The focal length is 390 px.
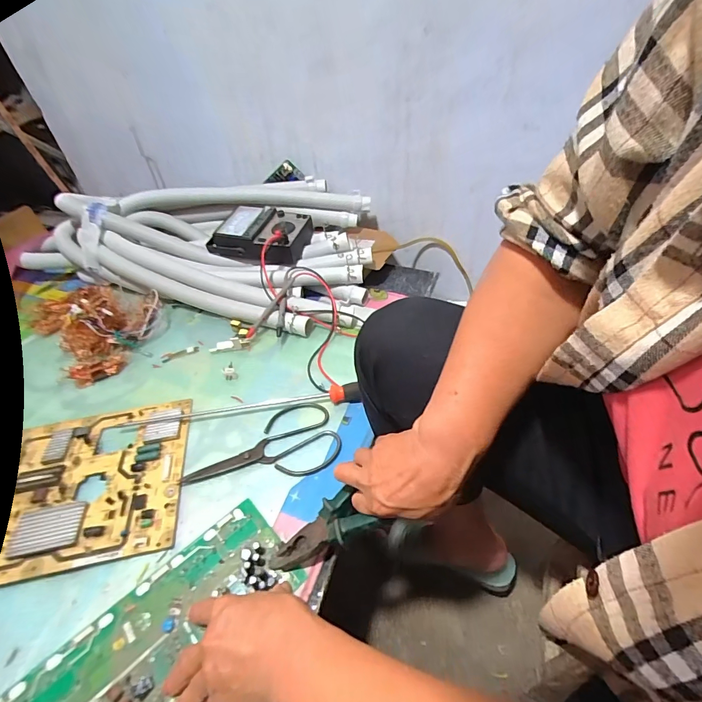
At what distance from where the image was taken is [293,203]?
80.8 cm

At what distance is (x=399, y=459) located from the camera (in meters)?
0.365

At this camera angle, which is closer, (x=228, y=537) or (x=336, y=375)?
(x=228, y=537)

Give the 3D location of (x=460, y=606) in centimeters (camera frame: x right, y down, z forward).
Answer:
(17.8, 41.3, 63.3)

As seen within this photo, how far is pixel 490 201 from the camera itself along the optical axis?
79.4 cm

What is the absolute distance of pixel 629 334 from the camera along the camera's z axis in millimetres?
207

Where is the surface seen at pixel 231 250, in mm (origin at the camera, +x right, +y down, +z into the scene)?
(-223, -187, 731)

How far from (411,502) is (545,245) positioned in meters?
0.240

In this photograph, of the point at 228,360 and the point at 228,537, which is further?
the point at 228,360

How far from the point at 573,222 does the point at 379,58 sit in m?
0.630

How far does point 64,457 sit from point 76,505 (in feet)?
0.269

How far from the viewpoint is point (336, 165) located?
810 mm

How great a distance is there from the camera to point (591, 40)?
23.03 inches

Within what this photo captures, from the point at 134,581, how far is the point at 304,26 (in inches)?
29.75

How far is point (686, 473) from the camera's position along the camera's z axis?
0.183 m

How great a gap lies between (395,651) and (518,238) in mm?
629

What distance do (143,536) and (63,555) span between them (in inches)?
3.29

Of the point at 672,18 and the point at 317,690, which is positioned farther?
the point at 317,690

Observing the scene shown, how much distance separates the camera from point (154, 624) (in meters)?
0.379

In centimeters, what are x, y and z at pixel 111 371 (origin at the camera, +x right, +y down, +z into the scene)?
(-37.7, 3.1, 61.5)

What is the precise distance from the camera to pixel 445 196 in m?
0.818

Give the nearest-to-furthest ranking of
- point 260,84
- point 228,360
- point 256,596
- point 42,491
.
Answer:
point 256,596, point 42,491, point 228,360, point 260,84

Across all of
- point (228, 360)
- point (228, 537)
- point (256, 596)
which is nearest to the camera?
point (256, 596)
